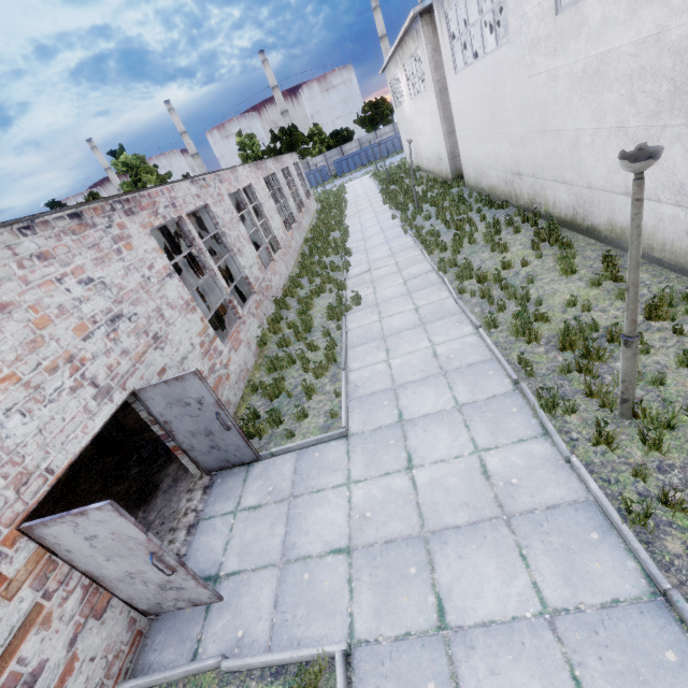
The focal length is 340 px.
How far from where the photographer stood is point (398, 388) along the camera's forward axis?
22.4 ft

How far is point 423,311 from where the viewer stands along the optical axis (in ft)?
29.6

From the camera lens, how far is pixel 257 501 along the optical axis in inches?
227

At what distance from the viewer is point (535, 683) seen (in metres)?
2.97

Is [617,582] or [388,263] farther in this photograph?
[388,263]

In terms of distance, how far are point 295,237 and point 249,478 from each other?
16.8 m

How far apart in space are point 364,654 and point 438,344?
5454 mm

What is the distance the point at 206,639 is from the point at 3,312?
4.69 m

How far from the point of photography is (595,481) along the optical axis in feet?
13.5

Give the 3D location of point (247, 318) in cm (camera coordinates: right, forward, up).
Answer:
(-298, 1066, 78)

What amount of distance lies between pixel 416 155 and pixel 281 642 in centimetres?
3170

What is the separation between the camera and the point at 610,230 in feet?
26.7

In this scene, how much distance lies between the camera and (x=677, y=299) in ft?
20.0

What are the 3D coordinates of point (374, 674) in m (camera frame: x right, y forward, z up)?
(0.30, 3.40, -3.27)

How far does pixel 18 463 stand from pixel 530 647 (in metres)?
5.55

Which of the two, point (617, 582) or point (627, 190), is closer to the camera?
point (617, 582)

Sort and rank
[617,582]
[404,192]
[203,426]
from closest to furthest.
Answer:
[617,582], [203,426], [404,192]

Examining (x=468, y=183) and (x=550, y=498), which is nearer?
(x=550, y=498)

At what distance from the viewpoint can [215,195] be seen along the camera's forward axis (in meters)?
11.2

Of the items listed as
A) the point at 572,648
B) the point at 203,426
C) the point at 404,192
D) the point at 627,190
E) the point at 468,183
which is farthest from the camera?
the point at 404,192

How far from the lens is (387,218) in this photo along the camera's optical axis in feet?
62.2

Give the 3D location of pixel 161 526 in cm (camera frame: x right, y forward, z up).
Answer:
(-315, 594, -315)

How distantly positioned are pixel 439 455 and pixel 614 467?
6.96 ft
